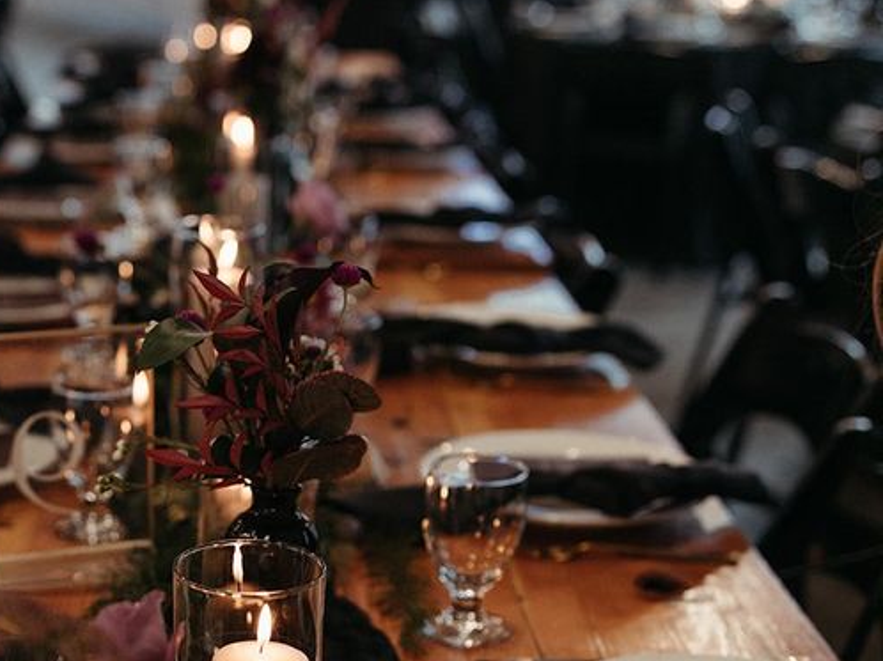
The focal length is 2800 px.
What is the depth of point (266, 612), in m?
1.649
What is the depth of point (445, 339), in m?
2.898
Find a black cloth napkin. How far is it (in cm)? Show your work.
Pixel: (573, 489)
Opposite edges: (334, 504), (765, 481)
Size in the image = √((765 − 334)² + (504 − 481)²) = 432 px
True size ≈ 35.4 cm
Depth = focal length × true size ÷ size in the image = 2800 × 35.4 ÷ 432 = 229.4 cm
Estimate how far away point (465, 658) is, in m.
2.025
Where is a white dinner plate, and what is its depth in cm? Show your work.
Pixel: (566, 456)
Opposite edges: (437, 443), (695, 507)
Size in the image = √((695 − 437)² + (507 − 443)²) = 266 px
True size ≈ 23.7 cm
Depth = focal length × true size ÷ size in the image = 2800 × 23.7 ÷ 266 = 249.5 cm
